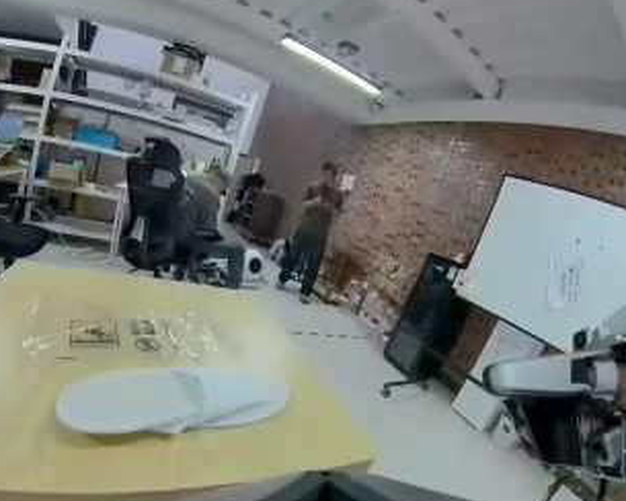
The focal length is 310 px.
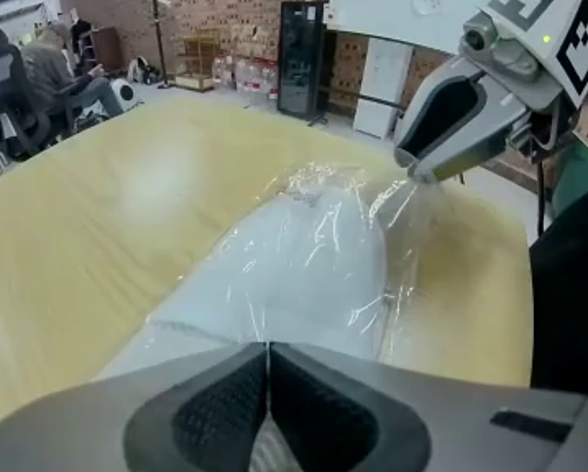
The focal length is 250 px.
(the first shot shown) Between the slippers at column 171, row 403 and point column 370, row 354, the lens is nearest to the slippers at column 171, row 403.
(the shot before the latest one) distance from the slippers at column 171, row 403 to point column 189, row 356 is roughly 0.155 meters
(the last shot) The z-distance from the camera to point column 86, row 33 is 3.015 meters.
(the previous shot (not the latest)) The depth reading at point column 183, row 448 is 0.271 meters.
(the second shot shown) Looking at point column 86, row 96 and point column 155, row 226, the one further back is point column 86, row 96.
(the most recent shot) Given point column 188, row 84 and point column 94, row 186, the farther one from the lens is point column 188, row 84.
